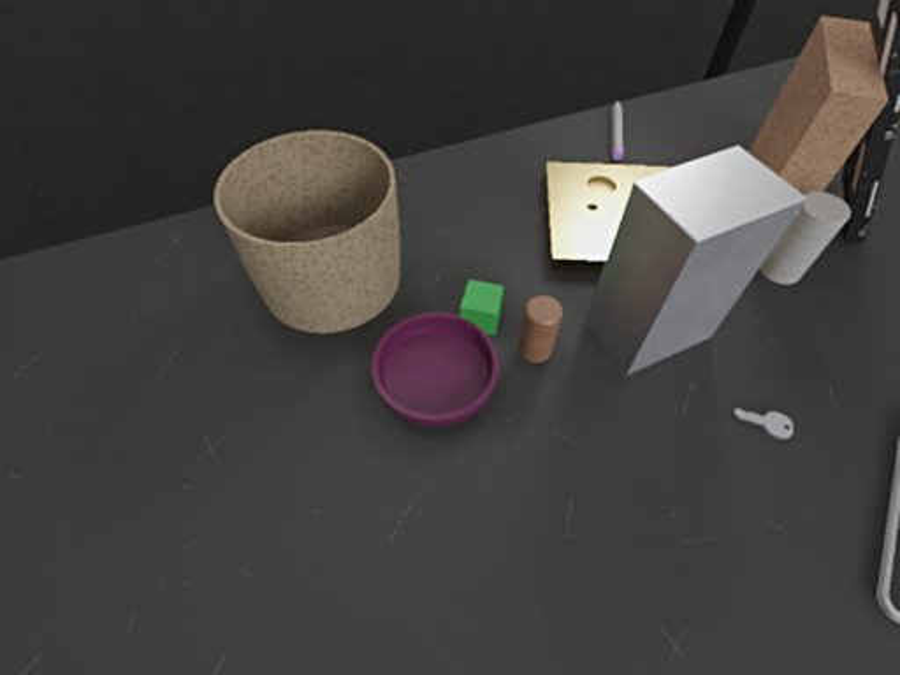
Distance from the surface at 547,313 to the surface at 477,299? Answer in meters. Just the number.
0.06
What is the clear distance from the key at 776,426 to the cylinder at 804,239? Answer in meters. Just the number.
0.13
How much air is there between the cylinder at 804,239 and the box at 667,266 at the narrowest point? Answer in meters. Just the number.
0.09
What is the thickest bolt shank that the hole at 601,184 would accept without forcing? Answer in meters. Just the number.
0.03
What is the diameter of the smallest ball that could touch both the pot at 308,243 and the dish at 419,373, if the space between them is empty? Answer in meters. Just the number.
0.03
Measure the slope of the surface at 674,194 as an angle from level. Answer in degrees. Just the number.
0
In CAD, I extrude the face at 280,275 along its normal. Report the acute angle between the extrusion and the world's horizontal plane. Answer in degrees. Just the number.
1
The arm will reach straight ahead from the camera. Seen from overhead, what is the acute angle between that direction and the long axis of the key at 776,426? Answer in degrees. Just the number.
68
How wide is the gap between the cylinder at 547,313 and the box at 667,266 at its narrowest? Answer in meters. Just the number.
0.04
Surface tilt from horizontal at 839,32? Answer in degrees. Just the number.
0
